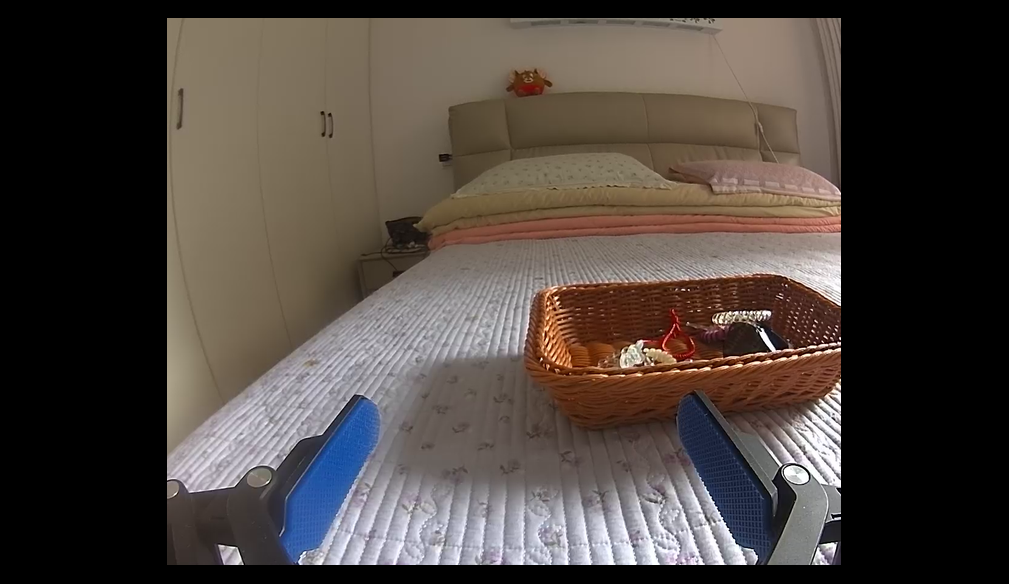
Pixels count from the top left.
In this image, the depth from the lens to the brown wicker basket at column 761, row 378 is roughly 0.20m.
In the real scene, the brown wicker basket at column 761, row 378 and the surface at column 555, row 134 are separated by 1.66m, point to point.
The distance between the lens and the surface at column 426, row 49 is 1.75m.
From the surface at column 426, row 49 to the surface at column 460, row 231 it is 1.32m.
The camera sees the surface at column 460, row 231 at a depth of 1.21m.
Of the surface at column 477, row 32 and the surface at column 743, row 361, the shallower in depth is the surface at column 743, row 361.
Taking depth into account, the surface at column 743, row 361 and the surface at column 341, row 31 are 2.15m apart.
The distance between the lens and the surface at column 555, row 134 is 1.66m.
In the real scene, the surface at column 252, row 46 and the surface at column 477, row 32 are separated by 1.21m, point to point.
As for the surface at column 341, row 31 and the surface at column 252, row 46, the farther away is the surface at column 341, row 31.
